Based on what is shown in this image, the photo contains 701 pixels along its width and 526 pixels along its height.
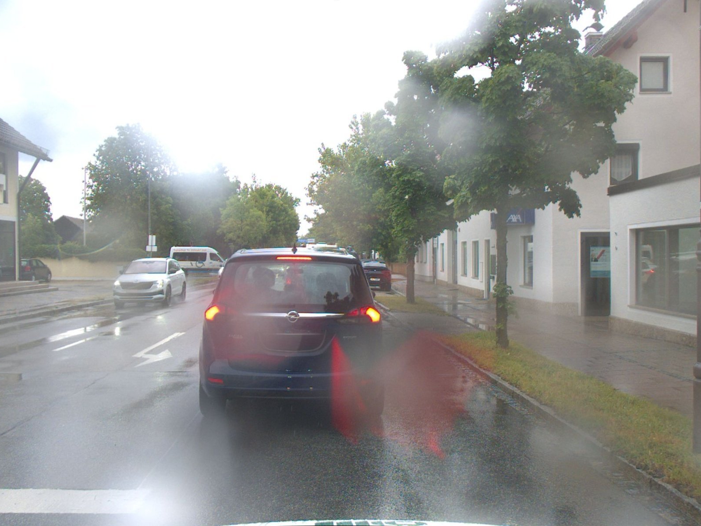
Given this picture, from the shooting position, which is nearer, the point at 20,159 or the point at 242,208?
the point at 20,159

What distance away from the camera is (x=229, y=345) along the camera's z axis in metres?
6.25

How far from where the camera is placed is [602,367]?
34.3ft

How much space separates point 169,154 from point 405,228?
33532 millimetres

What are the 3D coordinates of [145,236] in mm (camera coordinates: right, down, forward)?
(-14726, -1800, 50413)

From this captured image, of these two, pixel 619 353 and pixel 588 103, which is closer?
pixel 588 103

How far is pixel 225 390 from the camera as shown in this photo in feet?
20.3

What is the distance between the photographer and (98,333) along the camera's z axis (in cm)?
1498

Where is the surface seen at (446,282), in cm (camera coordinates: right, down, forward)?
(556, 105, 4136)

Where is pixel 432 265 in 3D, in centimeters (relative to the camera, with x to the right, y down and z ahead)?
(570, 18, 4930)

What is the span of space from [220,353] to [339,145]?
48.5 metres

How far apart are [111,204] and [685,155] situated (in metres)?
41.4

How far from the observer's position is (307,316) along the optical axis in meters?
6.24

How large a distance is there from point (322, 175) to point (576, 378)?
151ft

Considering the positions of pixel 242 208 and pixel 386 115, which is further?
pixel 242 208

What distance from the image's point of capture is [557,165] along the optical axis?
434 inches

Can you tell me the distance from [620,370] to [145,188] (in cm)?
4830

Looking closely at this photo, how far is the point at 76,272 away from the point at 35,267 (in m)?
4.27

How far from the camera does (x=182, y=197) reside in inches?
2024

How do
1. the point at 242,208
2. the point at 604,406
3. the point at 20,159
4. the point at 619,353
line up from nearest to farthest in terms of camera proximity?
the point at 604,406 → the point at 619,353 → the point at 20,159 → the point at 242,208

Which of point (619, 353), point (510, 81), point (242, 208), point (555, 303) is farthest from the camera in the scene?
point (242, 208)

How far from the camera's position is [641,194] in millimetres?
14611

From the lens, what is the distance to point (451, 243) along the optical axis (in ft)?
133
